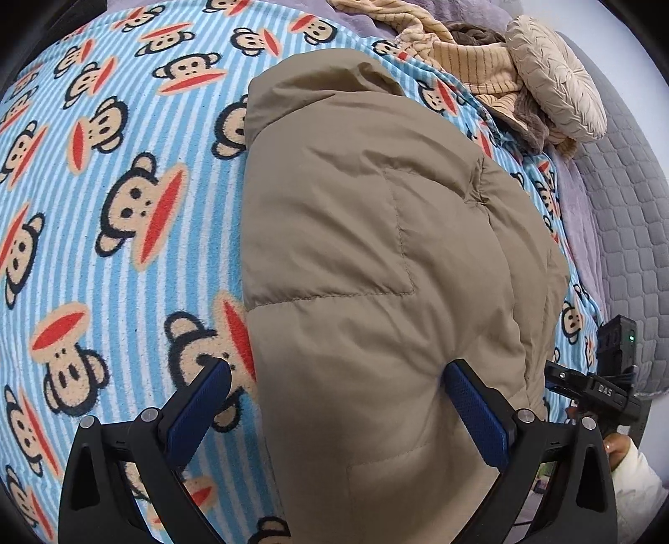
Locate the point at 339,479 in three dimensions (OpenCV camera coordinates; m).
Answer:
(0.001, 0.085, 0.091)

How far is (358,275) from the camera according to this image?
9.7 centimetres

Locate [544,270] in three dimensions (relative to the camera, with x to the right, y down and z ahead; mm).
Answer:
(140, -10, 133)

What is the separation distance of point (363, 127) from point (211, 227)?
0.12 m

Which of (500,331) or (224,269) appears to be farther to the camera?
(224,269)

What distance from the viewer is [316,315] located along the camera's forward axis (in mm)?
95

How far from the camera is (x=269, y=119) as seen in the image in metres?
0.13

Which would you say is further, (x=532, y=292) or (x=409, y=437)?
(x=532, y=292)

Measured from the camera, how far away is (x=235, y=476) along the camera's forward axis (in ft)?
0.46

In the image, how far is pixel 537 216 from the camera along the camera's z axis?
0.468 feet

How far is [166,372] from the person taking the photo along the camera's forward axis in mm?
136

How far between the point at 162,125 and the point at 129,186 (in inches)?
2.55

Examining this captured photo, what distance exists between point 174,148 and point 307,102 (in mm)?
123

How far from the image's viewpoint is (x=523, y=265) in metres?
0.13

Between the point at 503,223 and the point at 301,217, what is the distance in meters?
0.12

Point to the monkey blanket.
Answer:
[105,188]

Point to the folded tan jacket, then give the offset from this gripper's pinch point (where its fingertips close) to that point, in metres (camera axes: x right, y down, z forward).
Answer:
(376, 251), offset (0.016, -0.048, -0.032)

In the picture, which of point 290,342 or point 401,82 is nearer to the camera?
point 290,342

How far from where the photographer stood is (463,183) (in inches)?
4.80
